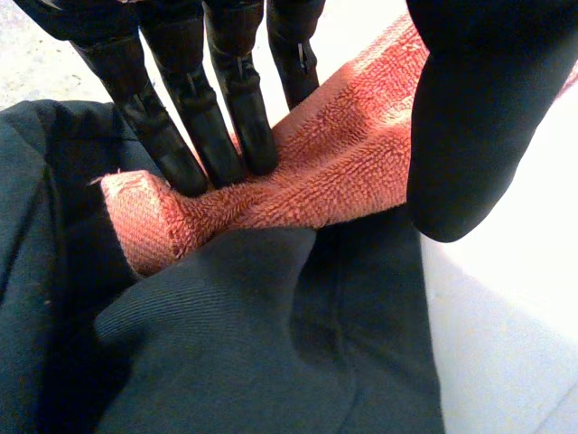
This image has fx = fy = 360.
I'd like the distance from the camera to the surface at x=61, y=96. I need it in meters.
0.476 m
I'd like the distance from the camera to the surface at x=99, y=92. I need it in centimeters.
48.8 cm
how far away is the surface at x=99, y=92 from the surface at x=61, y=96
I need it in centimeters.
4.8 cm
